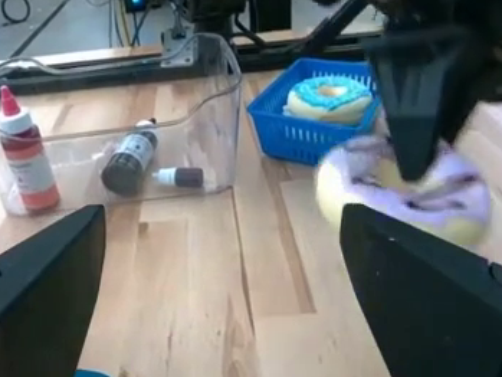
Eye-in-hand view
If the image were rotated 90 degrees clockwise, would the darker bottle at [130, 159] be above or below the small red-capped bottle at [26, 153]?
below
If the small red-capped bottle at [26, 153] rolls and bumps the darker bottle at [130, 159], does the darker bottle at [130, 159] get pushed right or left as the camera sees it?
right
